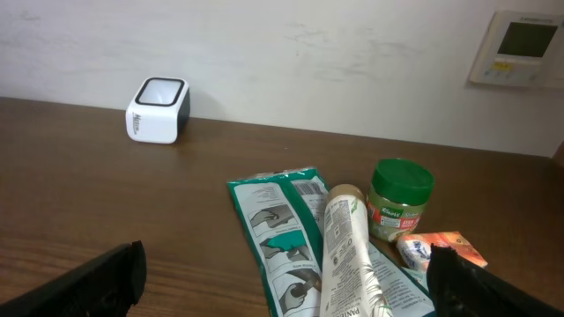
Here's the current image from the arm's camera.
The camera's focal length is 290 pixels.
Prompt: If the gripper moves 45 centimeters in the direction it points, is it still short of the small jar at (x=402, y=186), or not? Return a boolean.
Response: false

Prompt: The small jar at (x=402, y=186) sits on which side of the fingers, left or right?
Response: right

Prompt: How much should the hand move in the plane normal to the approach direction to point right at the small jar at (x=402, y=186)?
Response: right 13.0 centimeters, then down 8.4 centimeters

